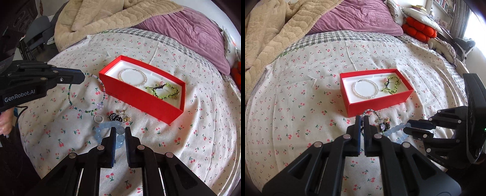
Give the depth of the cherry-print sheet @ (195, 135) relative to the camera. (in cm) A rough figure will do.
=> 16 cm
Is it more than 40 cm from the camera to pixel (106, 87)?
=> no
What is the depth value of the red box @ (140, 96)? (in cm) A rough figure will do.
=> 17 cm
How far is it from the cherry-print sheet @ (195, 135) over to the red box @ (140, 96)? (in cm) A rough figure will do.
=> 17 cm
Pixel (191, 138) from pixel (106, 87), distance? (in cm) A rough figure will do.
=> 23 cm
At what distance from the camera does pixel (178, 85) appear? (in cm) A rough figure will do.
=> 19 cm
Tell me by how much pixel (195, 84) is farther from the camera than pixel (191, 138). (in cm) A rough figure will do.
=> 6 cm
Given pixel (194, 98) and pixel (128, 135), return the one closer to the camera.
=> pixel (128, 135)
